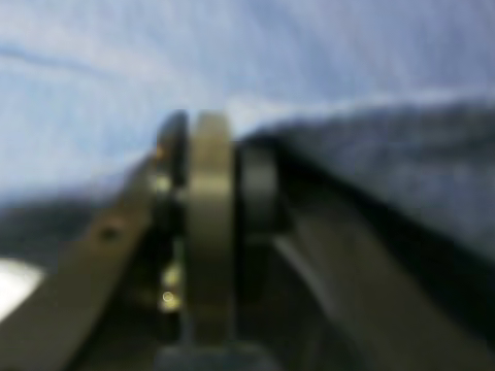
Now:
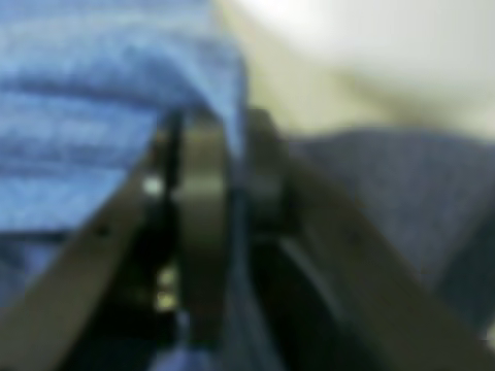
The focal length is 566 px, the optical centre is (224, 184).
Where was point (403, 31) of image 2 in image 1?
out of view
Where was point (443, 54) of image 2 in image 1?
out of view
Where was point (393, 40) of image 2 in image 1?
out of view
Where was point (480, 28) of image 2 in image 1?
out of view
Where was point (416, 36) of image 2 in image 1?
out of view
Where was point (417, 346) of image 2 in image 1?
on the gripper
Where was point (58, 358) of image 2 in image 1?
on the gripper
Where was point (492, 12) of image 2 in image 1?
out of view
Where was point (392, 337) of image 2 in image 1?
on the gripper
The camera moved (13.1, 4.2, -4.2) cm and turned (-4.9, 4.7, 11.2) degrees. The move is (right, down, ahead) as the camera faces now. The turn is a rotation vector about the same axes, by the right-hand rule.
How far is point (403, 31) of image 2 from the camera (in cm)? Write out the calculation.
In image 1: out of view, so can't triangulate
Depth by eye ≈ 17.6 cm
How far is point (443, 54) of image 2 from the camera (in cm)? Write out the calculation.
In image 1: out of view, so can't triangulate
Depth by eye ≈ 17.1 cm
